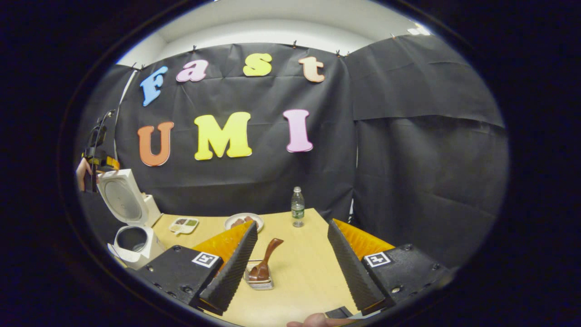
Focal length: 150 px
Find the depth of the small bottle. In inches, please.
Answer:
24.7 inches
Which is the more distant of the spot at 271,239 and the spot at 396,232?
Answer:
The spot at 396,232
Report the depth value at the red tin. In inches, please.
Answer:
Not found
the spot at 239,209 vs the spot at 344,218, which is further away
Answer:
The spot at 344,218
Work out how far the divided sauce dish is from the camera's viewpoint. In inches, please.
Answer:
22.3 inches
